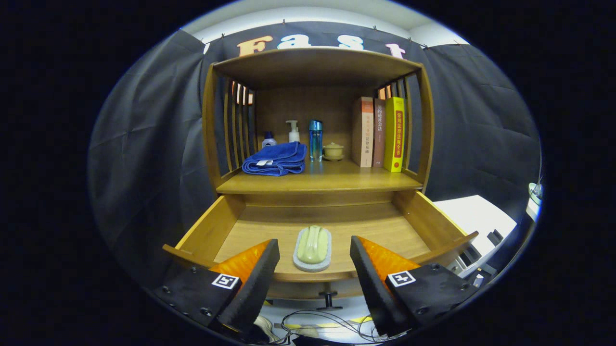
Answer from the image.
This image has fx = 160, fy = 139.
camera depth of the wooden cabinet @ [315, 120] (inches): 22.6
the scrubbing brush @ [313, 248] camera depth (inches): 11.4
depth to the small lidded pot @ [333, 151] (inches): 23.5
camera-nearest of the blue bottle @ [315, 139] and the folded blue towel @ [276, 159]: folded blue towel
measured depth of the drawer @ [202, 230] (inches): 9.8
Distance (the pump bottle @ [293, 131], the small lidded pot @ [333, 151]) (inches): 7.4
measured depth of the pump bottle @ [293, 131] (inches): 24.2
